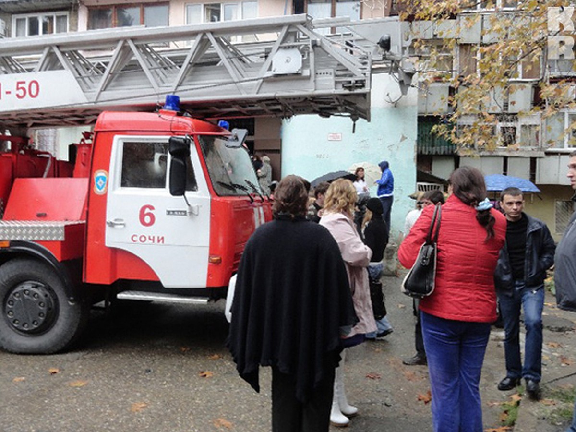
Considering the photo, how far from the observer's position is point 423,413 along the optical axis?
14.6ft

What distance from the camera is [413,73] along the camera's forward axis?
264 inches

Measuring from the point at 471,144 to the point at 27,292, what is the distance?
13.5 meters

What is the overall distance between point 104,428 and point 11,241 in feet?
8.71

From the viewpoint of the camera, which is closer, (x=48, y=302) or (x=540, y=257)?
(x=540, y=257)

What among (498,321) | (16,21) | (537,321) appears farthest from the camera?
(16,21)

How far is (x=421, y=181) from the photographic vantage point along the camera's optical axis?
58.4ft

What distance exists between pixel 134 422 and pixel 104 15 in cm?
1598

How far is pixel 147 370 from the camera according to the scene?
5.30m

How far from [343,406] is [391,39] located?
4366 millimetres

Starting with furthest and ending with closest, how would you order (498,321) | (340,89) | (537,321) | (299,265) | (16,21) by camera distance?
(16,21) > (498,321) > (340,89) > (537,321) > (299,265)

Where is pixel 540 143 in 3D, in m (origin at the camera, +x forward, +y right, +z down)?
(17.86, 8.81, -2.53)

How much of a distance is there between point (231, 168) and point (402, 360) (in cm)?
294

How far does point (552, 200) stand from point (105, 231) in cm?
1798

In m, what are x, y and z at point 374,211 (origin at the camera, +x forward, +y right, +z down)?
(5.96, 1.01, -0.05)

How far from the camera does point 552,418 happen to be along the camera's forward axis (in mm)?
4156

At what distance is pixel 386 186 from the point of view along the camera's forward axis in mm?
12578

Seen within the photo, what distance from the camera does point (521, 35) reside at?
28.3 ft

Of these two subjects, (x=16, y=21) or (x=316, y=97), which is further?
(x=16, y=21)

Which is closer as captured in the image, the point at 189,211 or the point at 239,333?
the point at 239,333

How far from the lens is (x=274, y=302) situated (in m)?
2.92

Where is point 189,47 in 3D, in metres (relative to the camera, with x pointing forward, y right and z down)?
(6.07, -1.17, -1.99)

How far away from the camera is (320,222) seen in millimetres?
3938
